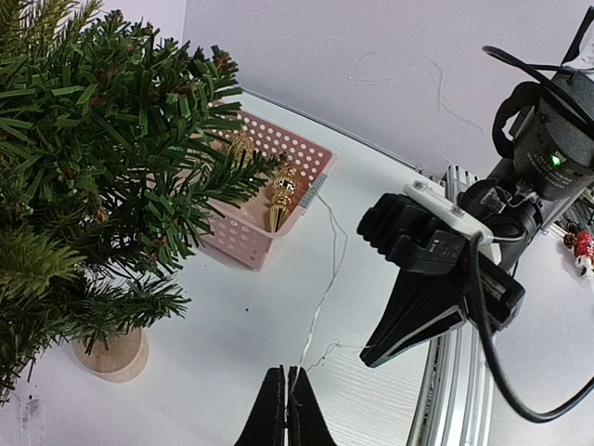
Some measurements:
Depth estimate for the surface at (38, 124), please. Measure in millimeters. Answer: Its depth is about 63 millimetres.
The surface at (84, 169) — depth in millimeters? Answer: 74 millimetres from the camera.
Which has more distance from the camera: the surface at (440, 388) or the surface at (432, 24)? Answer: The surface at (432, 24) sits farther back.
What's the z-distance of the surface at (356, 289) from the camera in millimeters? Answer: Roughly 418 millimetres from the viewpoint.
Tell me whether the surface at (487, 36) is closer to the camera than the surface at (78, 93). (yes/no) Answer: no
